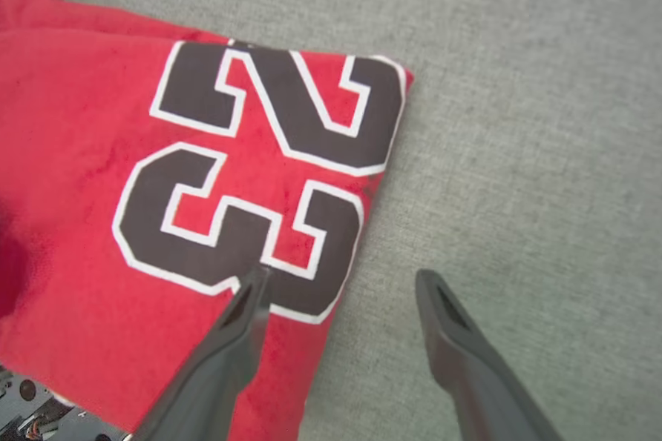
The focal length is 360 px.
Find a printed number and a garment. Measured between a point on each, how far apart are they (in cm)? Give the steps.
Printed number: pixel (202, 261), depth ≈ 11.8 cm
Garment: pixel (116, 153), depth ≈ 12.7 cm
Difference across the image ≈ 5.1 cm
Depth difference = 12.7 - 11.8 = 0.9 cm
Total distance = √(difference across the image² + depth difference²) = √(5.1² + 0.9²) = 5.2 cm
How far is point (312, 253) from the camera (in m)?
0.116
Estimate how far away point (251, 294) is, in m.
0.094
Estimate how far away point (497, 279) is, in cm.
12.6
